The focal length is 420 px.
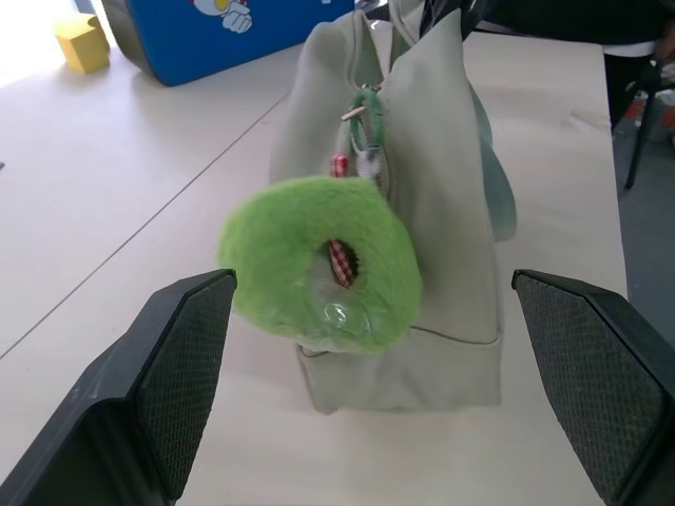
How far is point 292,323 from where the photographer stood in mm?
133

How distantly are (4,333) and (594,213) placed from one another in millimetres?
461

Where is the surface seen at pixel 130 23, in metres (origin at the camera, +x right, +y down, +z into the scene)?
(-0.251, -0.280, 0.494)

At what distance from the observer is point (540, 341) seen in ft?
0.296

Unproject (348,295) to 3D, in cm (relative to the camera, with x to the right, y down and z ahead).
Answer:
(0.3, 1.3, 13.4)

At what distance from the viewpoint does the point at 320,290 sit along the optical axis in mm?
133

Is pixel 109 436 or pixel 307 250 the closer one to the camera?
pixel 109 436

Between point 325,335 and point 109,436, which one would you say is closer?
point 109,436

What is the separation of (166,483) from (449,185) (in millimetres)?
123

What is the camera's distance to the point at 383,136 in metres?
0.161

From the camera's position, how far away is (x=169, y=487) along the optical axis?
0.217 feet

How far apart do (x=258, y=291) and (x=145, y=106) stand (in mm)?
488

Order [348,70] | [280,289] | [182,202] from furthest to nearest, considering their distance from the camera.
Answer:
[182,202] > [348,70] > [280,289]

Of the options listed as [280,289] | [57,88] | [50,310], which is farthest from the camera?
[57,88]

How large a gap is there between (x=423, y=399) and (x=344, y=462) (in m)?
0.053

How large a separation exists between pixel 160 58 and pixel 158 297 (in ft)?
1.793

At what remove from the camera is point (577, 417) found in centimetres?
7.6

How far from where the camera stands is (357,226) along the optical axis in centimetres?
12.9

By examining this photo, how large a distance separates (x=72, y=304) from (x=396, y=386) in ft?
0.800

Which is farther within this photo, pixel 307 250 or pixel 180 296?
pixel 307 250

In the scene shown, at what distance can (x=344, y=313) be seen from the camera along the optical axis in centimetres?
13.4

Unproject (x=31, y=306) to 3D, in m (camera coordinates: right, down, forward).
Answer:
(-0.222, 0.037, 0.296)

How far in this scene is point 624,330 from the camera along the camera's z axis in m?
0.067
